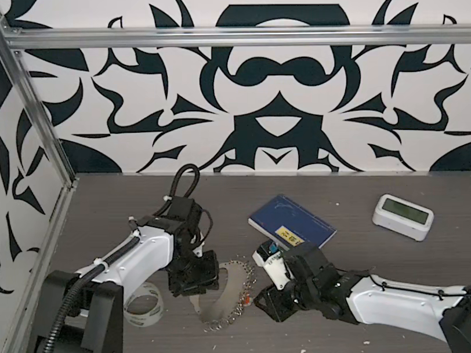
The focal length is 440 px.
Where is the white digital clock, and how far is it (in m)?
(414, 221), 1.072 m
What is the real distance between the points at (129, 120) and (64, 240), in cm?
34.9
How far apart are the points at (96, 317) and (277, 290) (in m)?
0.40
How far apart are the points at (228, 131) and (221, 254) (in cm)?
42.3
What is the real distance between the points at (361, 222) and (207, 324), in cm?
46.6
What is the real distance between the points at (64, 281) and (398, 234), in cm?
82.0
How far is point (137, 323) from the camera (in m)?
0.94
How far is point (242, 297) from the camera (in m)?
0.98
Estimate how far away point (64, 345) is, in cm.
49.7
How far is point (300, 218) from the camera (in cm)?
112.6
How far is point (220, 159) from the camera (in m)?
1.23
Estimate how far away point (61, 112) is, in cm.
110.7
